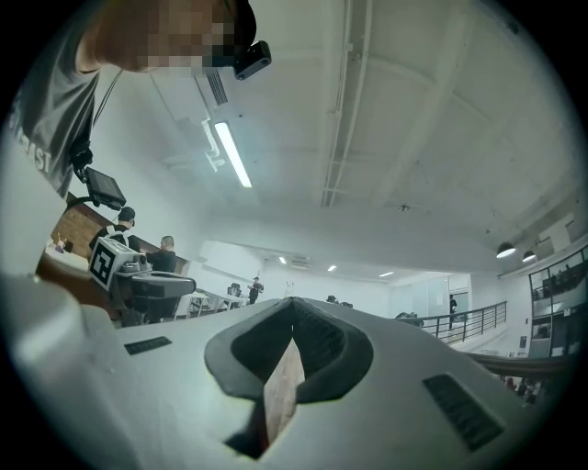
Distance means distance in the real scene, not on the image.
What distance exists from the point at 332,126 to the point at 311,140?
1.548 feet

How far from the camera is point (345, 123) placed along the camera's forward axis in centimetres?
166.4

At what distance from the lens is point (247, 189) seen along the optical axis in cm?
330.8

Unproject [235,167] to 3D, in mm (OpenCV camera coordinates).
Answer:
(-940, -1060, 2021)

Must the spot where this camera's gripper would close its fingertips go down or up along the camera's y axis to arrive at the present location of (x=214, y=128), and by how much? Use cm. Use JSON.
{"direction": "up", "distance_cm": 156.2}

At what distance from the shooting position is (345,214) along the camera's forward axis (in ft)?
11.150

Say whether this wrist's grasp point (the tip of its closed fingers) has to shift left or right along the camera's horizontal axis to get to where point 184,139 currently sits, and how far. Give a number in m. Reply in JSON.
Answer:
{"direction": "left", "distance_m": 2.049}

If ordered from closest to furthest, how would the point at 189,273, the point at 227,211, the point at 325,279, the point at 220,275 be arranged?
the point at 189,273 → the point at 227,211 → the point at 220,275 → the point at 325,279

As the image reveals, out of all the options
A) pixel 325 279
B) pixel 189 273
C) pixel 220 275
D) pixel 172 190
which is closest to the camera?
pixel 172 190

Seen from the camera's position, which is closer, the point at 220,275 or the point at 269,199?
the point at 269,199

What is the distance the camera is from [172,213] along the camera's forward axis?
2370 millimetres

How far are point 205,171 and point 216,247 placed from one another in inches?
88.54

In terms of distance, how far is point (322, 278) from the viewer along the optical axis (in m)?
6.389

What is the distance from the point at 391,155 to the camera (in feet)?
6.705

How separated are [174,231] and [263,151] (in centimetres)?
252.9

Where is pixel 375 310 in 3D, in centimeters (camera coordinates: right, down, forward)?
(431.8, 413.2, 615.5)

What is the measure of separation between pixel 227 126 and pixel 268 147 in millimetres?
981

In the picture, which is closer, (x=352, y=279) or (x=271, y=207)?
(x=271, y=207)

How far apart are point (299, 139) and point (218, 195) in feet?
8.517

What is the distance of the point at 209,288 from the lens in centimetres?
375.3

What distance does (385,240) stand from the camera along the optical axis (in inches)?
122.16

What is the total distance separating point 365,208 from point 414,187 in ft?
4.364

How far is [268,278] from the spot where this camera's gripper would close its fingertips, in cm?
665.0

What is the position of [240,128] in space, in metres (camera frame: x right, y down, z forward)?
(-0.898, -1.763, 1.910)

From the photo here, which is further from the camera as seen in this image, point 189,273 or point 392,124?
point 189,273

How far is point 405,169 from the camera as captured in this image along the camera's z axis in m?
2.110

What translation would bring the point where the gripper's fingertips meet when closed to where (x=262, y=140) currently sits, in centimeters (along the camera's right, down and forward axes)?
(-54.7, -167.6, 203.8)
